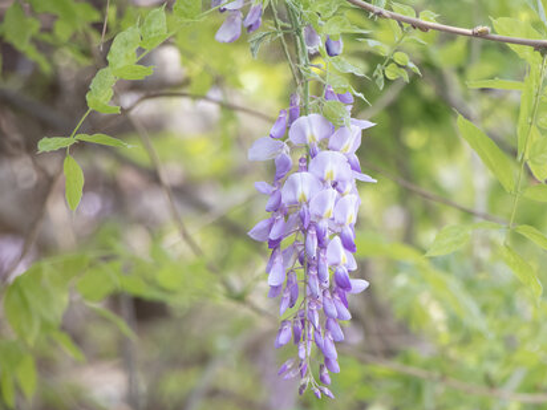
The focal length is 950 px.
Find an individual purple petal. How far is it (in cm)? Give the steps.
Location: (310, 129)
Edge pixels: (288, 134), (332, 125)
Span in pixels = √((332 − 288)² + (134 − 125)²) = 45 px
True span ≈ 2.6 cm
Distance = focal length × true span ÷ span in pixels = 950 × 2.6 ÷ 45 = 54.9 cm
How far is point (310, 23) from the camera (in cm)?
56.2
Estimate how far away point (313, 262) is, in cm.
57.4
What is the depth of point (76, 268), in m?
0.888
